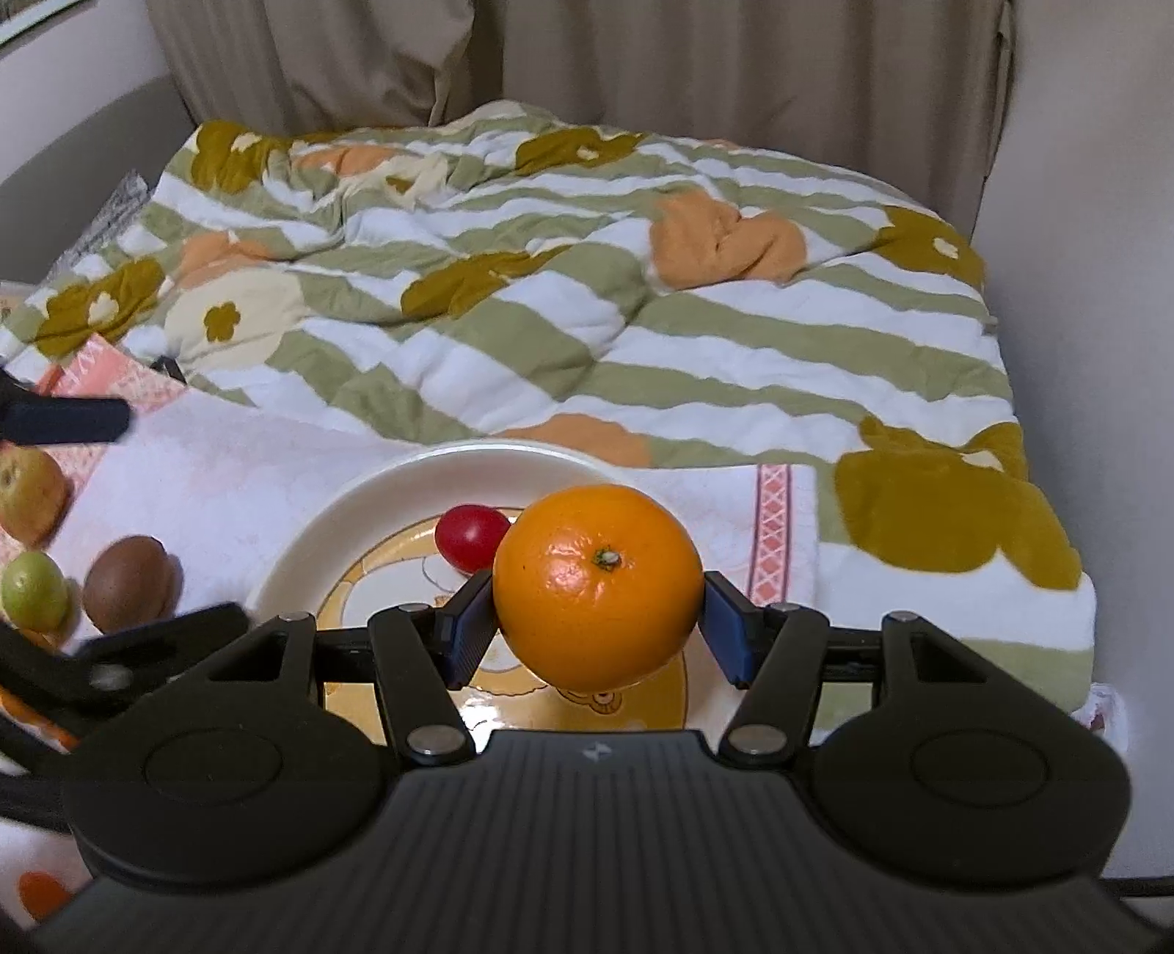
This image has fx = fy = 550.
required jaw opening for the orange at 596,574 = 4.9 centimeters.
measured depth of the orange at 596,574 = 11.6 centimeters.
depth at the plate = 23.2 centimeters.
